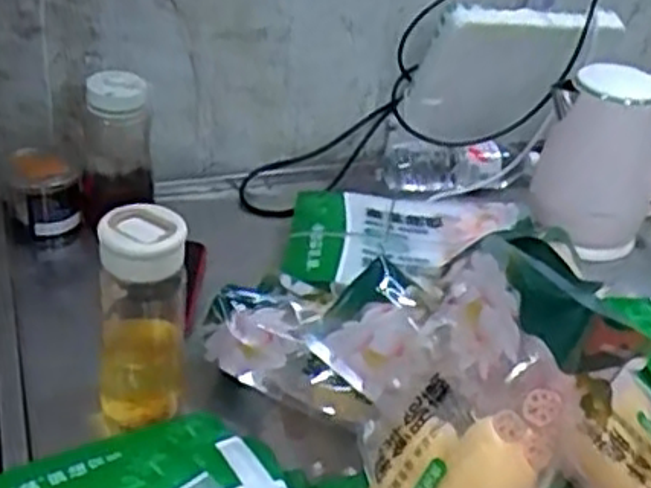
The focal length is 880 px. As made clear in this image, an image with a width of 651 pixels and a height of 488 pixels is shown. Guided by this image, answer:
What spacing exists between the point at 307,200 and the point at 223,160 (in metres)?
0.133

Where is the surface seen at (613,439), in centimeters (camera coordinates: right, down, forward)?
(23.4, 15.9, 70.9)

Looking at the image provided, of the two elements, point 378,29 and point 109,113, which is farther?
point 378,29

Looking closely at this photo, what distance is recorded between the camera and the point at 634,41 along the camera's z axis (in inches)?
55.54

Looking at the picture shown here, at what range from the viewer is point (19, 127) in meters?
1.091

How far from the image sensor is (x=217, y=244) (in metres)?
1.145

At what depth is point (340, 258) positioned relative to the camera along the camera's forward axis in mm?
1020

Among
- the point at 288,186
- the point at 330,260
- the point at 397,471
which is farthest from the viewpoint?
the point at 288,186

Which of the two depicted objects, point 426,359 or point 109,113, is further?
point 109,113

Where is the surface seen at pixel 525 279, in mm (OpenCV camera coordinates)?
(151, 27, 661)

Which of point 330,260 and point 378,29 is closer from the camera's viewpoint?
point 330,260

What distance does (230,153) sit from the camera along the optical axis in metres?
1.187

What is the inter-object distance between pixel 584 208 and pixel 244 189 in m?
0.444

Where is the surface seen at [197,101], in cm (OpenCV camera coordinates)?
(-17.2, -19.2, 118.3)

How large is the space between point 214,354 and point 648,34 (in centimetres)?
95.8

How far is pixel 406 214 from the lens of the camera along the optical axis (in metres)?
1.108

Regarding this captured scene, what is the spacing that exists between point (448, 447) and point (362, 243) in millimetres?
414

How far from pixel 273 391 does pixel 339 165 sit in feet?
1.586

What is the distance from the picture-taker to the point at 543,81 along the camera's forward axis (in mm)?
1247

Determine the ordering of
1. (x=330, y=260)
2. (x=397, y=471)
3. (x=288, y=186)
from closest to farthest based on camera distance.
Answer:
(x=397, y=471), (x=330, y=260), (x=288, y=186)

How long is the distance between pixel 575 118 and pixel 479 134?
0.745 feet

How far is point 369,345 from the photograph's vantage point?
0.743 meters

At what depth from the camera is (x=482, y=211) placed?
1162mm
